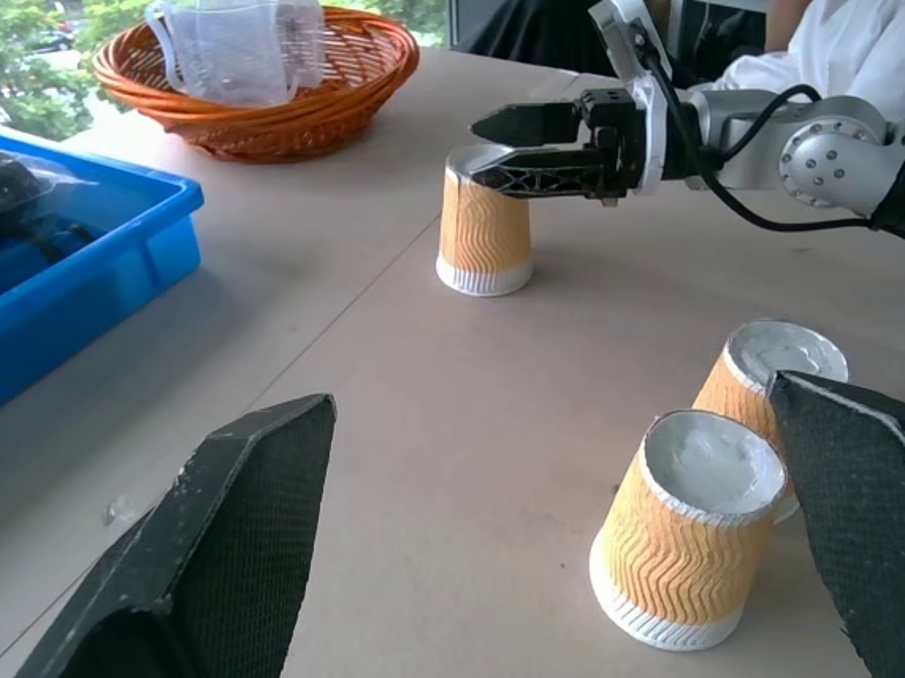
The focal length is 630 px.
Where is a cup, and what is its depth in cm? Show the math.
Position in the image: (677, 552)
Opposite edges: (614, 504), (760, 557)
Size in pixels = √((760 - 614)² + (557 - 504)²) = 155 px
Real size ≈ 5.7 cm
Distance from the camera = focal length · real size / size in pixels = 630 · 5.7 / 155 = 23.2 cm
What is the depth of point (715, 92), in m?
0.351
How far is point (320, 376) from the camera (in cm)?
37.9
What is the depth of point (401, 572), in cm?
28.6
